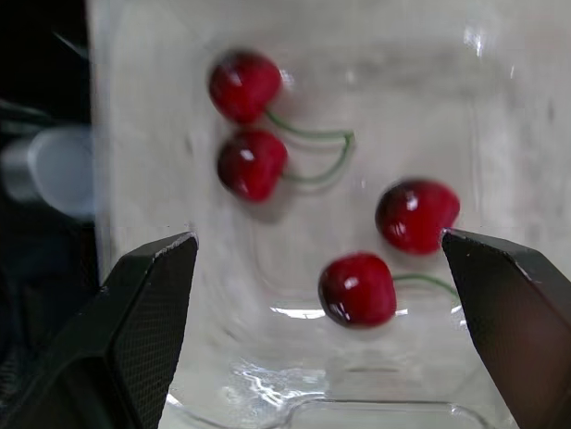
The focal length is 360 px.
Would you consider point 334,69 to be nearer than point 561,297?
No

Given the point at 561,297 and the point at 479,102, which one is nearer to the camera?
the point at 561,297

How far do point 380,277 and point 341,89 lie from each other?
0.087 metres

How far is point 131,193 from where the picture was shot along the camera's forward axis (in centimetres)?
18.9

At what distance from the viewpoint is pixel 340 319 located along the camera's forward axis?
148 millimetres

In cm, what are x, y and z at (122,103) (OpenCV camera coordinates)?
(-8.5, -5.8, 18.9)

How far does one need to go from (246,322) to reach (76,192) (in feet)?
0.745

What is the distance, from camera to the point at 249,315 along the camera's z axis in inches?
6.97

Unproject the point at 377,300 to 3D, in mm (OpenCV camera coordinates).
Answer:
(36, 34, 142)

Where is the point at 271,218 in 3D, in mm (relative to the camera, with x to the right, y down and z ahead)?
(-7, 2, 174)

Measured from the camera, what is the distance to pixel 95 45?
0.192 metres

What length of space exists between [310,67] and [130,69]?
9.4 centimetres

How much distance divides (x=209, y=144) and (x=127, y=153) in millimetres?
47

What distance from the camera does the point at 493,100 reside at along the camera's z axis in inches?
6.04

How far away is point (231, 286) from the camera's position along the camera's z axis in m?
0.179

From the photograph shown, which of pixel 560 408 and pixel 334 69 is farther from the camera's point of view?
pixel 334 69

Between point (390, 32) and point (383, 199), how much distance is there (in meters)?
0.075

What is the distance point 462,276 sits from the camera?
9.1 centimetres

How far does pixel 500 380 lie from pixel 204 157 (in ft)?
0.489

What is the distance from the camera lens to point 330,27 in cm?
16.4

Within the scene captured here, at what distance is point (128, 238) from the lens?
0.623ft
